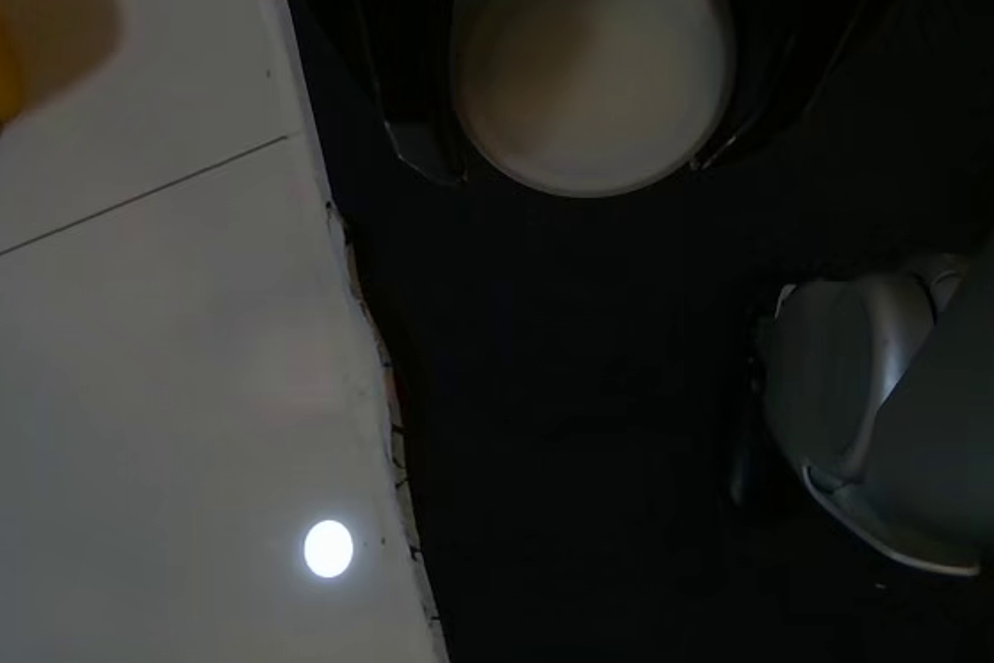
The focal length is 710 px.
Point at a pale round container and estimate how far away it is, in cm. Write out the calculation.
Pixel: (588, 59)
Opposite edges: (458, 36), (733, 36)
Size in pixels = 733 - 458 = 275 px
Real size: about 3.3 cm
Depth = focal length * real size / size in pixels = 710 * 3.3 / 275 = 8.5 cm
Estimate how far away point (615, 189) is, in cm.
9.6
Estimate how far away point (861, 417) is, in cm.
25.2
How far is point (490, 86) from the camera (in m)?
0.087
